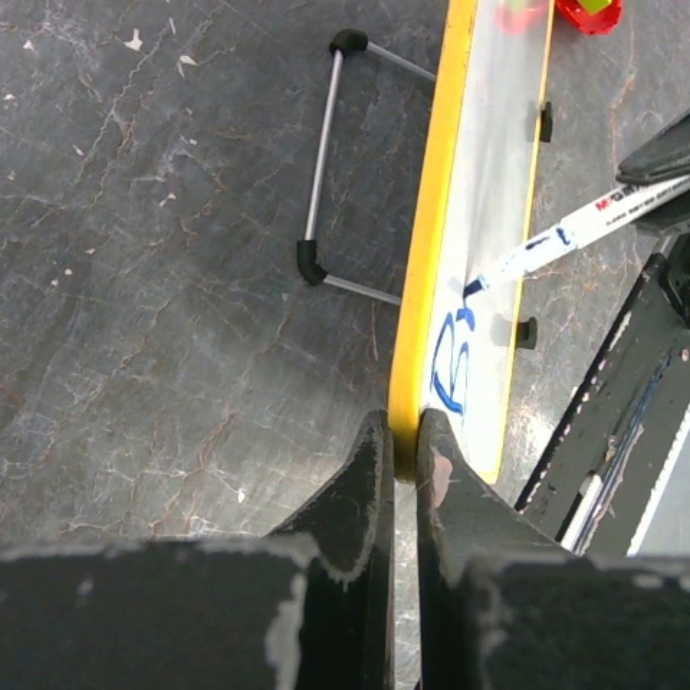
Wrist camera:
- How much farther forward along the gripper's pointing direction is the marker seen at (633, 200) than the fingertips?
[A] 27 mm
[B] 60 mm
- B
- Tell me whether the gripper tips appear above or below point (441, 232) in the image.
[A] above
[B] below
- B
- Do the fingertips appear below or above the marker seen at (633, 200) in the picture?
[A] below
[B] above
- A
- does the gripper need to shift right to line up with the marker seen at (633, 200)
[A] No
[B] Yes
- B
